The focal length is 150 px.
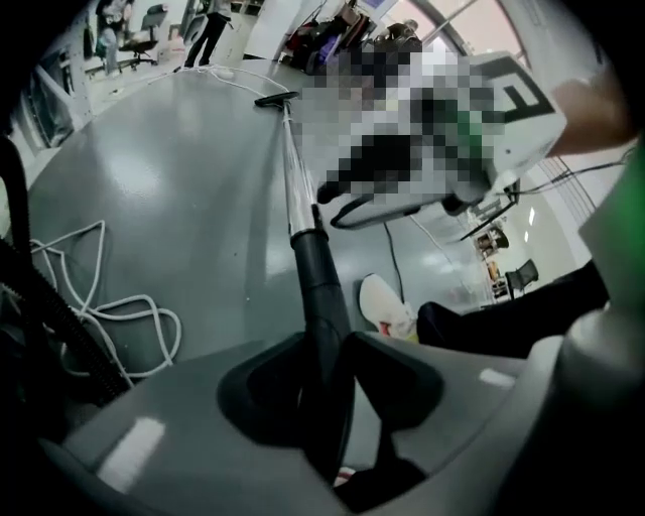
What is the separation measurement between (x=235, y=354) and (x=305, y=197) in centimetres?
25.0

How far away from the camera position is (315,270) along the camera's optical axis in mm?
116

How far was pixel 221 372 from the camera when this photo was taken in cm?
17.1

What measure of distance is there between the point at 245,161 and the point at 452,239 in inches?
53.82

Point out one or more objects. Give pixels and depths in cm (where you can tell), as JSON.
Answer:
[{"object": "white shoe", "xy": [388, 306], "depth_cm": 32.1}, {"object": "black floor nozzle", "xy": [277, 97]}, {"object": "vacuum wand", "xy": [296, 180], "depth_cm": 14.7}]

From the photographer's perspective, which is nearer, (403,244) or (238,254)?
(238,254)

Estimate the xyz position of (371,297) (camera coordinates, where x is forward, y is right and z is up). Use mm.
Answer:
(343, 104, -96)

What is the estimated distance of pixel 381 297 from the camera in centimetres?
33.8

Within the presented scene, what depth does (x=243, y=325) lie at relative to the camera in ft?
0.712

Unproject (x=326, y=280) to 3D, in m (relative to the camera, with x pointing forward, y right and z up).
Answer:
(0.114, -0.001, -0.018)

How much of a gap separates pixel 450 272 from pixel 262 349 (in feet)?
3.236

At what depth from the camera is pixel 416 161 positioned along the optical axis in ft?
0.309

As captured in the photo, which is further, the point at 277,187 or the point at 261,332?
the point at 277,187

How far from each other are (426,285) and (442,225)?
0.726m

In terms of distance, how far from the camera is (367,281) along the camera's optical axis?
0.363m

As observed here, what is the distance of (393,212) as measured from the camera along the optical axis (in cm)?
11.0

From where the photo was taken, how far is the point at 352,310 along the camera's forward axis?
0.336 m

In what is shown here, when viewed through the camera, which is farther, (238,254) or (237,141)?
(237,141)
